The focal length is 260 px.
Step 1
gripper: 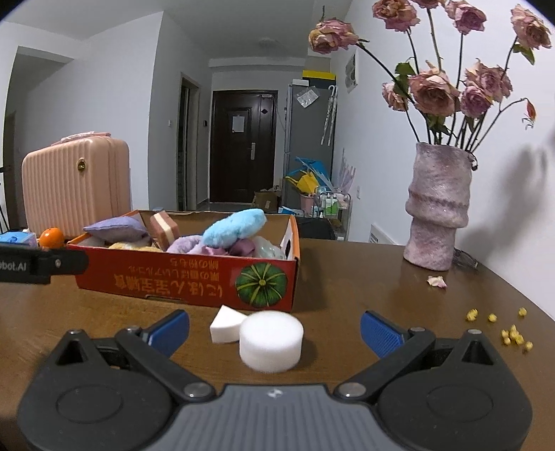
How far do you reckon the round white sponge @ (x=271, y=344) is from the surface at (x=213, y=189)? 4.89 metres.
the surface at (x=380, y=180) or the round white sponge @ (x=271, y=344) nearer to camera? The round white sponge @ (x=271, y=344).
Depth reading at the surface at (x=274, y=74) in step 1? 4.28 metres.
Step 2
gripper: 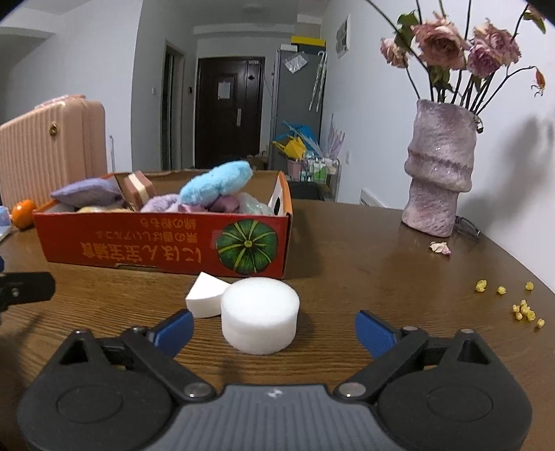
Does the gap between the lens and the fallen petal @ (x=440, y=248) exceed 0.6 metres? No.
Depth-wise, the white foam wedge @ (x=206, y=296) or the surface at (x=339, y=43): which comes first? The white foam wedge @ (x=206, y=296).
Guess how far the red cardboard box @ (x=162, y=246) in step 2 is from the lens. 0.25 metres.
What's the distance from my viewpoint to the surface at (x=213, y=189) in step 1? 4.88 metres.
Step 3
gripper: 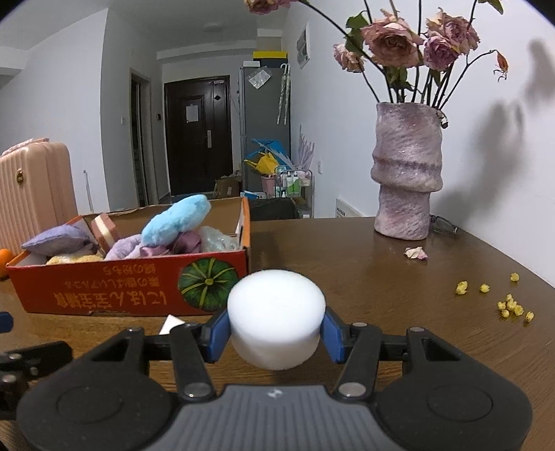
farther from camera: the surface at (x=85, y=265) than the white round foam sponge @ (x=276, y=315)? Yes.
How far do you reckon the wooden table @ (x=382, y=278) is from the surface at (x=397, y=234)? 0.16 metres.
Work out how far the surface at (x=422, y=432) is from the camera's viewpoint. 0.03 metres.
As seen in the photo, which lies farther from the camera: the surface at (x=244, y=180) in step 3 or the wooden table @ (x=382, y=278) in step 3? The surface at (x=244, y=180) in step 3.
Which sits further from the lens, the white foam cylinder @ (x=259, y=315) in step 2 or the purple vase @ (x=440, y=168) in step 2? The purple vase.
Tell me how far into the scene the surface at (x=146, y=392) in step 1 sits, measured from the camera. 0.05 metres.
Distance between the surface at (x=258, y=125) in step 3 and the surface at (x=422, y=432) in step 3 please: 3.04 metres.
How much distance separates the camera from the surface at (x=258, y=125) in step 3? 2.83 metres.
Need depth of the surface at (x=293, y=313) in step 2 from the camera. 0.18 metres.
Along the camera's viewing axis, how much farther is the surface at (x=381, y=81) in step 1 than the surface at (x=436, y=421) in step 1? 1.29 metres.
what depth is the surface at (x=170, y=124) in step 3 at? 4.24 metres.
